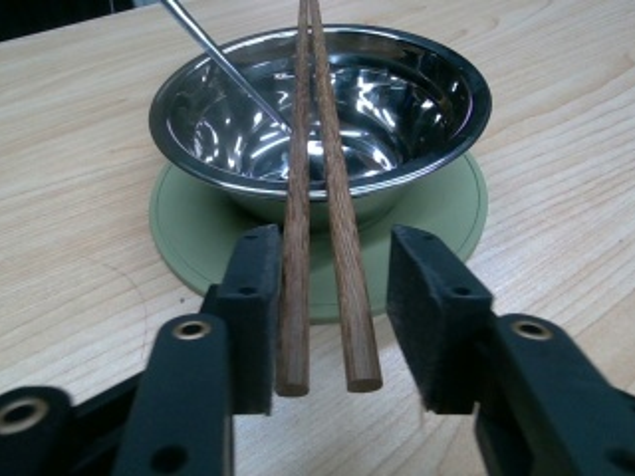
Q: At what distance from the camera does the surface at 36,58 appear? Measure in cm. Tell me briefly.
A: Somewhere near 34 cm.
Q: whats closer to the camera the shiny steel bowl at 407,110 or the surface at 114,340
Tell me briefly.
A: The surface at 114,340, it seems.
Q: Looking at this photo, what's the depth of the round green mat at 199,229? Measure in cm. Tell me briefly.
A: The round green mat at 199,229 sits about 19 cm away.
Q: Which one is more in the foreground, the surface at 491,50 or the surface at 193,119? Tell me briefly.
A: The closer one is the surface at 193,119.
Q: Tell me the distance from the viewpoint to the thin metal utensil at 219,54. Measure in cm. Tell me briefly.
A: Somewhere near 21 cm.
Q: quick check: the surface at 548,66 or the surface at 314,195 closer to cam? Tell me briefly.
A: The surface at 314,195, by the look of it.
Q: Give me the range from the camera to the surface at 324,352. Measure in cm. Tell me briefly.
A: It's about 15 cm away.
